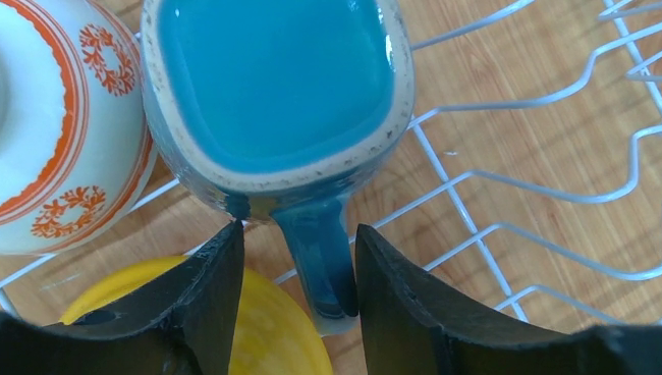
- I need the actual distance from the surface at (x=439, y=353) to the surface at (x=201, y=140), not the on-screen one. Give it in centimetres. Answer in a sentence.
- The surface at (x=439, y=353) and the surface at (x=201, y=140) are 7.6 centimetres apart.
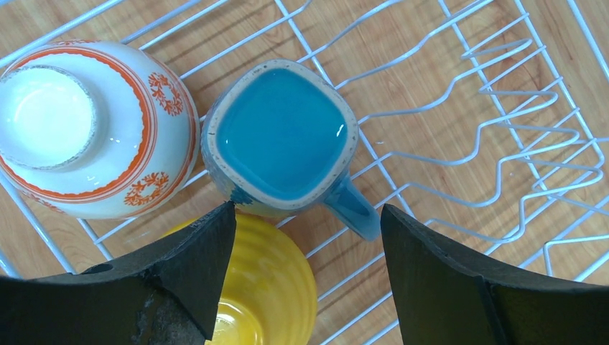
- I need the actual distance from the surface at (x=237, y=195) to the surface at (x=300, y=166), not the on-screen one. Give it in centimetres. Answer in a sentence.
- The surface at (x=237, y=195) and the surface at (x=300, y=166) are 3.0 centimetres apart.
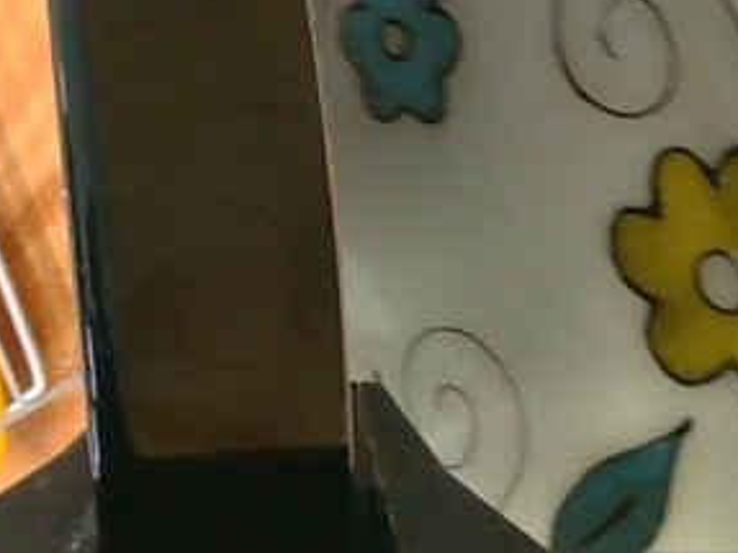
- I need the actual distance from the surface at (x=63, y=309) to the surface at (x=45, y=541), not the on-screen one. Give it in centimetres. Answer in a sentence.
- The surface at (x=63, y=309) and the surface at (x=45, y=541) are 34.0 centimetres apart.
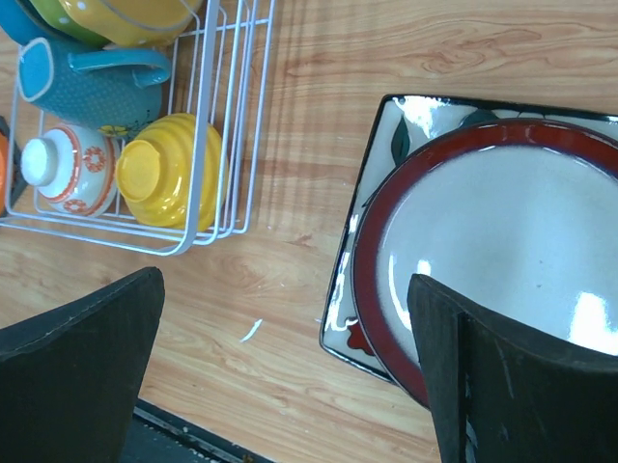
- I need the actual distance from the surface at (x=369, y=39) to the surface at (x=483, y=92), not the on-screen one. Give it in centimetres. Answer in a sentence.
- The surface at (x=369, y=39) and the surface at (x=483, y=92) are 10.7 centimetres apart.
